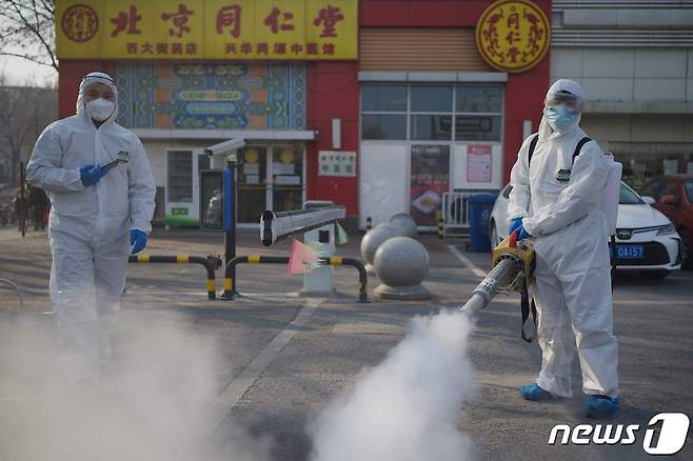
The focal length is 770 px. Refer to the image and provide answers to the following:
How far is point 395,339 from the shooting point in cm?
693

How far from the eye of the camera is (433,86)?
1934 cm

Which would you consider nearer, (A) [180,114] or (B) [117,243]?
(B) [117,243]

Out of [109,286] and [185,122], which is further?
[185,122]

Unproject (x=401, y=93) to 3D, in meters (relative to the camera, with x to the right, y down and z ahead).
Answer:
(1.39, -3.45, 19.31)

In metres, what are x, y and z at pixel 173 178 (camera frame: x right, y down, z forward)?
(-4.50, -1.35, 19.98)

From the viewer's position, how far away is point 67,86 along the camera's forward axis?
64.8 ft

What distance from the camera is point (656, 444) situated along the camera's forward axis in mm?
4352

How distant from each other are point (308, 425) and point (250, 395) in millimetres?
785

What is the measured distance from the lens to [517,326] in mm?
7602

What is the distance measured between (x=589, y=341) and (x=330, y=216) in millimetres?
4248

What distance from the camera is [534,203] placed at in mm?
4898

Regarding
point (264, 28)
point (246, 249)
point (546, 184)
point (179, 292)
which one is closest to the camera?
point (546, 184)

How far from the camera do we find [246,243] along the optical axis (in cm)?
1644

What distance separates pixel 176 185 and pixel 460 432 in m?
16.5

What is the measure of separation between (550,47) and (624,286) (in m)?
10.1

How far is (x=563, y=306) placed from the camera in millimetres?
4898

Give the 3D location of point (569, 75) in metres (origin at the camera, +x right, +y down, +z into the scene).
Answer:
(5.59, -3.90, 19.31)

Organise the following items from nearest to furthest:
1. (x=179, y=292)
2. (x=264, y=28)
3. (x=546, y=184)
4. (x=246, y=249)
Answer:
(x=546, y=184)
(x=179, y=292)
(x=246, y=249)
(x=264, y=28)

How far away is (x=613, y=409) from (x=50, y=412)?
345cm

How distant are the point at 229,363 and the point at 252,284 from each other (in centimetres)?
463

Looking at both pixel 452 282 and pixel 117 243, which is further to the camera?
pixel 452 282

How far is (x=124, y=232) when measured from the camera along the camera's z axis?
5371 millimetres
